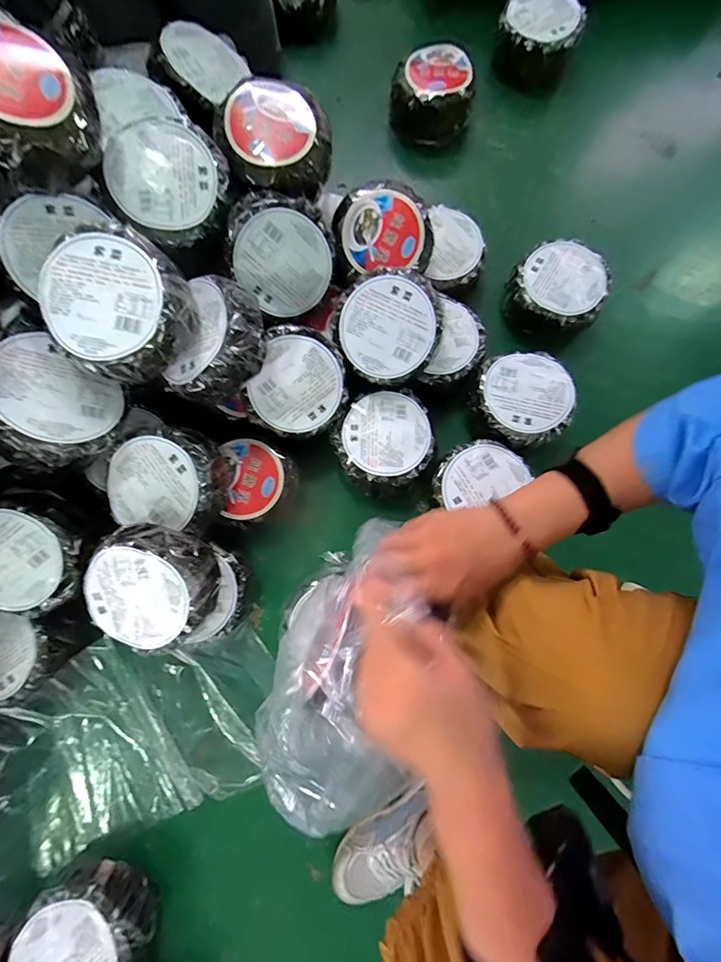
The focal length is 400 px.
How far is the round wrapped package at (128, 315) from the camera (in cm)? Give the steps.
Endpoints: (38, 307), (197, 308)
Physical size ≈ 21.1 cm
Apparent size = √((197 - 38)² + (308 - 307)²) = 159 px
Depth = focal length · physical size / apparent size = 400 · 21.1 / 159 = 53.1 cm
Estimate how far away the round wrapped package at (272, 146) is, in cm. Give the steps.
Endpoints: (272, 78), (272, 190)
Physical size ≈ 18.2 cm
Apparent size = 190 - 78 = 112 px
Depth = focal length · physical size / apparent size = 400 · 18.2 / 112 = 65.0 cm
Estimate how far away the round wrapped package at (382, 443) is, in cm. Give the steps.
Endpoints: (382, 389), (382, 496)
Physical size ≈ 19.6 cm
Apparent size = 496 - 389 = 107 px
Depth = focal length · physical size / apparent size = 400 · 19.6 / 107 = 73.3 cm
